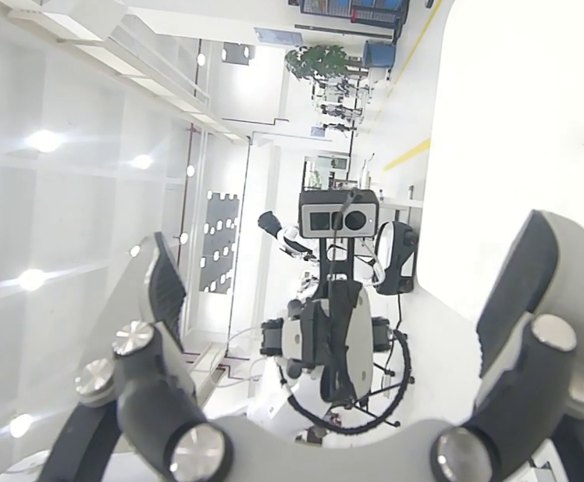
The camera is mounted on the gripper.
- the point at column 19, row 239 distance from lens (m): 4.88
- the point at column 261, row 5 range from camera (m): 4.26
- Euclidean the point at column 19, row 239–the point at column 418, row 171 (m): 4.94
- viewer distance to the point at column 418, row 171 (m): 3.26
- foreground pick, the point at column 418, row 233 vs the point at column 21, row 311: point at column 418, row 233
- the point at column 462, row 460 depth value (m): 0.06
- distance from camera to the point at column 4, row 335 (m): 4.77
